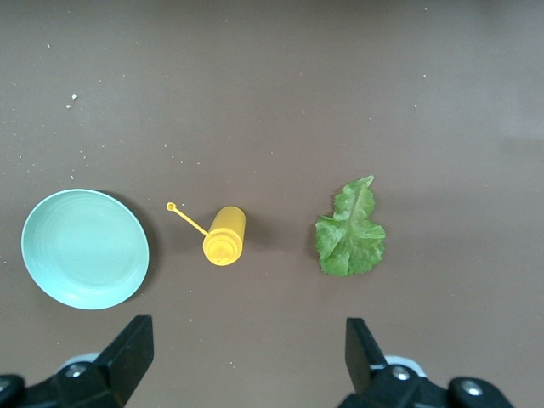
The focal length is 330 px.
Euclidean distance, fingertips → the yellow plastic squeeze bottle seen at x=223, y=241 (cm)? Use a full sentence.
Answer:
The gap from the gripper tips to the yellow plastic squeeze bottle seen at x=223, y=241 is around 22.3 cm.
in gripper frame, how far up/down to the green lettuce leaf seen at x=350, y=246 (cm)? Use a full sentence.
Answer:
The up/down move of the end effector in its own frame that lines it up with the green lettuce leaf seen at x=350, y=246 is 5.0 cm down.
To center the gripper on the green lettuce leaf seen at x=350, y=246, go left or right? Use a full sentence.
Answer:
In the photo, the green lettuce leaf seen at x=350, y=246 is found to the right of the gripper.
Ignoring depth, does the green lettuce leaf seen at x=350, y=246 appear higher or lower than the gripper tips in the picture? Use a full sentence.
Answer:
The green lettuce leaf seen at x=350, y=246 is higher in the picture.
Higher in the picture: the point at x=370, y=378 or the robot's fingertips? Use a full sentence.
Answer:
The robot's fingertips are higher in the picture.
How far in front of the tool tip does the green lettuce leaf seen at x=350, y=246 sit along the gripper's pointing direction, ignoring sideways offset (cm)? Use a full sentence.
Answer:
The approach-axis offset between the TCP and the green lettuce leaf seen at x=350, y=246 is 36.5 cm.
